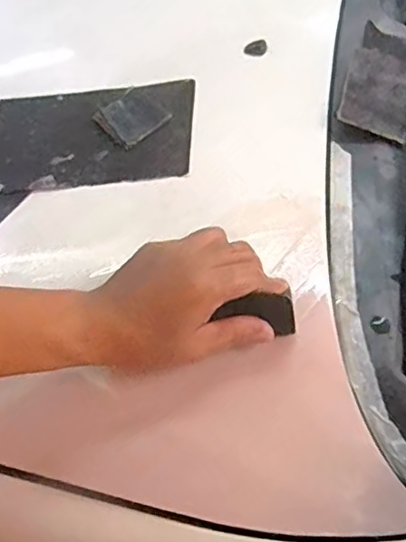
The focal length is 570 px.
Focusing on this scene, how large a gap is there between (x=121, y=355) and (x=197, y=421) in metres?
0.074

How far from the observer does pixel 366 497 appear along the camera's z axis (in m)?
0.368

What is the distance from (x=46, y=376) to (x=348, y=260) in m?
0.264

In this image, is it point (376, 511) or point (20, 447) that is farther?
point (20, 447)

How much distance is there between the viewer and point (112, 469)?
40.3 cm

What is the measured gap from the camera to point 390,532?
35.3 centimetres

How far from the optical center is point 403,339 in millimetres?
437

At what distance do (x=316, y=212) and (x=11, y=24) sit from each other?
0.593m

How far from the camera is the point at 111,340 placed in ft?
1.259

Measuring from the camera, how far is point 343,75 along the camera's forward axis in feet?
1.944

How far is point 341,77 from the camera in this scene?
594 millimetres

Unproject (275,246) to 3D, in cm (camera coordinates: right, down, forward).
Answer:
(6.0, -1.9, 48.0)

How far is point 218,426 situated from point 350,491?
0.321 ft

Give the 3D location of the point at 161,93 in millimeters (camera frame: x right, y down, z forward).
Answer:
(-46, -188, 616)

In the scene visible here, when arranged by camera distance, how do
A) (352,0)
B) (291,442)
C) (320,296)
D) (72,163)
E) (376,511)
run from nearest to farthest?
(376,511) < (291,442) < (320,296) < (72,163) < (352,0)

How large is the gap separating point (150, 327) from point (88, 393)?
0.293 ft

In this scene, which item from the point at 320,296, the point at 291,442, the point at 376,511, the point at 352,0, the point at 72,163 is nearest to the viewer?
the point at 376,511

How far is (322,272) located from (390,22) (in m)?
0.365

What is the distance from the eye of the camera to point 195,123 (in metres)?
0.578

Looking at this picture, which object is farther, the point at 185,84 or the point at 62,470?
the point at 185,84

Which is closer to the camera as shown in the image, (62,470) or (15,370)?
(15,370)

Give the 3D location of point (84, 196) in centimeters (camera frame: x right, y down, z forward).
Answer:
(-11.7, -7.2, 55.2)

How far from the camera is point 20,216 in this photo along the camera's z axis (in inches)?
21.77
